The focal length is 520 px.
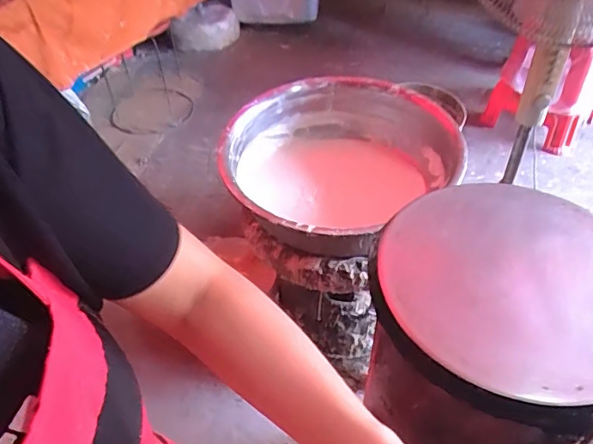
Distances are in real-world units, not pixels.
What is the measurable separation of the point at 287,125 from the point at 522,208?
0.680m

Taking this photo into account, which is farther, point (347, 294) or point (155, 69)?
point (155, 69)

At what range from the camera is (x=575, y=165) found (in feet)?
7.888

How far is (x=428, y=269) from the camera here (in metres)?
0.707

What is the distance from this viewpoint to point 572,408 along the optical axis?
56.4 centimetres

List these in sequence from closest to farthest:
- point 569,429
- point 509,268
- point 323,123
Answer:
point 569,429 < point 509,268 < point 323,123

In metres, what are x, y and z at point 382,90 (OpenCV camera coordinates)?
(0.219, -0.336, 1.303)

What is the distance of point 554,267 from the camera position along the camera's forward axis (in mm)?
715

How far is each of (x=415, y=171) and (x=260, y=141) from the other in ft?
1.306

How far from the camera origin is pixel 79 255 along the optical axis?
289 mm

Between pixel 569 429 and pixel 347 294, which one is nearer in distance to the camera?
pixel 569 429

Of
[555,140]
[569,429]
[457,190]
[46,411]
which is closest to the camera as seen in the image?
[46,411]

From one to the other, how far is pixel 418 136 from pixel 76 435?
3.726 feet

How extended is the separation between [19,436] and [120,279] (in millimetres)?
99

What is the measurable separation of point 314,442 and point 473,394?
0.979 feet

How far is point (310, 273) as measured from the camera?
42.27 inches

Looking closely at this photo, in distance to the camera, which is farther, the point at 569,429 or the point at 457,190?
the point at 457,190

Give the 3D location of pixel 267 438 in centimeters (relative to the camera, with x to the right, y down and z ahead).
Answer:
(-7.8, 58.9, 140.9)

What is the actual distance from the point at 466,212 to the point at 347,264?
337 mm

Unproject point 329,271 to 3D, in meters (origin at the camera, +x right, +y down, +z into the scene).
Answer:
(0.068, 0.102, 1.067)

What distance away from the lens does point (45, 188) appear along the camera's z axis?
0.258m

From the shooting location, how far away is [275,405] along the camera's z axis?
0.366 meters

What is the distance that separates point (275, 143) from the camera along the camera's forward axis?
130.7 cm
